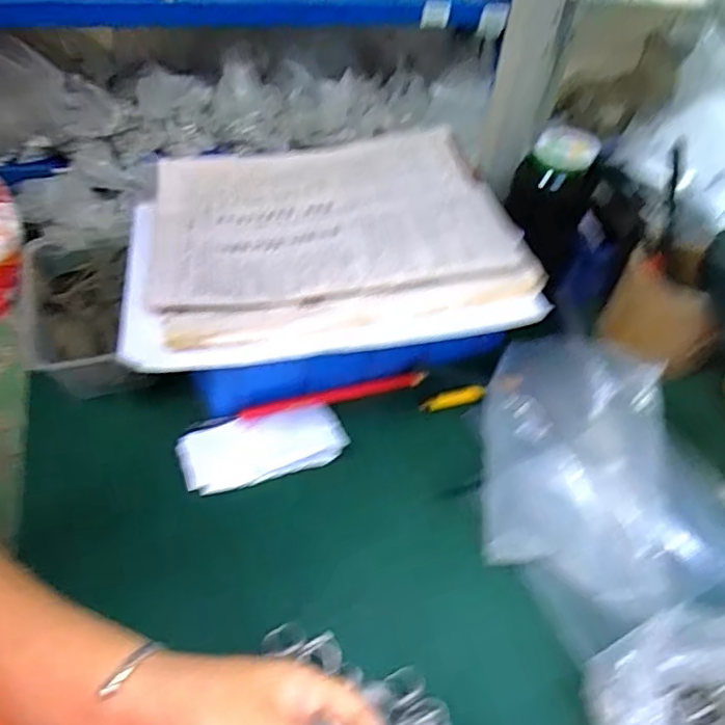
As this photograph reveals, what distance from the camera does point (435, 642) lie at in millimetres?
379

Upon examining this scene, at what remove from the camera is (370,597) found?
0.394 meters

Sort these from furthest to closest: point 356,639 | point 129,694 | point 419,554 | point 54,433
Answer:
point 54,433 > point 419,554 > point 356,639 > point 129,694

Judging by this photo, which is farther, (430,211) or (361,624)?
(430,211)

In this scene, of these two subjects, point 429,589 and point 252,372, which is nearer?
point 429,589

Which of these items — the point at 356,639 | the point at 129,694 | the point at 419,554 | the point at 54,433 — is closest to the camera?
the point at 129,694

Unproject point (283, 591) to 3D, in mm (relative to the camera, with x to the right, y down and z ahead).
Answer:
(-52, 148, 392)

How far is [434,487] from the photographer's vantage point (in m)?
0.454

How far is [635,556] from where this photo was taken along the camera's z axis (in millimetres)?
424

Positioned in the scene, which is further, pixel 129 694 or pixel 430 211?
pixel 430 211

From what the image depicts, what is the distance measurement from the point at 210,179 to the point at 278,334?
0.195 metres

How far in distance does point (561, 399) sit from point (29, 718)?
0.381 metres

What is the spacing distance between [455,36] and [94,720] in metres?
1.835

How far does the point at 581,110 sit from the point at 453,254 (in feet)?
7.102

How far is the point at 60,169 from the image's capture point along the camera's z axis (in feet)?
6.062

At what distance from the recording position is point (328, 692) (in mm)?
288

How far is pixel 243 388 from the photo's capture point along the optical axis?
0.477 meters

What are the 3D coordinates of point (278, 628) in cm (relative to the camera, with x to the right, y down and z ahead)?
(-5.2, 16.5, 37.5)

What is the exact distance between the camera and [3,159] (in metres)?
1.875

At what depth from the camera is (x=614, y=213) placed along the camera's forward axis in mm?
528

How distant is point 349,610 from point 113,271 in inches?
13.06

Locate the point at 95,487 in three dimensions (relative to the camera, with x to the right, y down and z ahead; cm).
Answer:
(-19.3, 9.0, 43.7)

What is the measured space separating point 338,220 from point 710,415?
37.0cm
